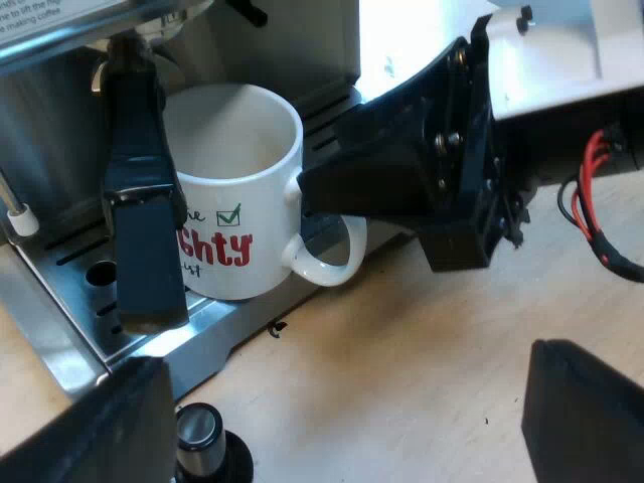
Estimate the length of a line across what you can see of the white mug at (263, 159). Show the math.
Physical size ≈ 11.2 cm
Edge pixels: (256, 87), (277, 284)
Size in the image = √((277 - 256)² + (284 - 87)²) = 198 px
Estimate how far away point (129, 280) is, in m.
0.19
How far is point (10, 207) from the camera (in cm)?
32.9
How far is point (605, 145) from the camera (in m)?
0.21
